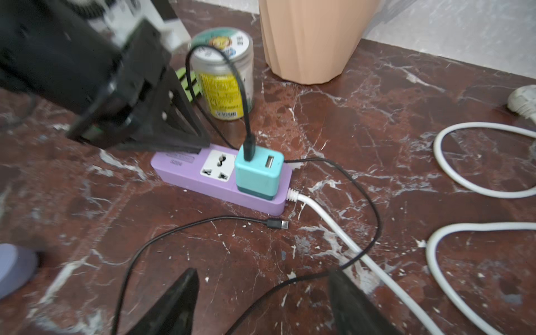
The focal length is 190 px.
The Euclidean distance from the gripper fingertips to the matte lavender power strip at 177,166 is 0.16 metres.
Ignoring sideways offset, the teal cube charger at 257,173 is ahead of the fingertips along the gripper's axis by 0.08 metres.
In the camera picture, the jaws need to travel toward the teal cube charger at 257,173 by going up.
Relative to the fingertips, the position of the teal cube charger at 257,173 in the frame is higher.
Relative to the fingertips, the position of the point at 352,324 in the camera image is lower.
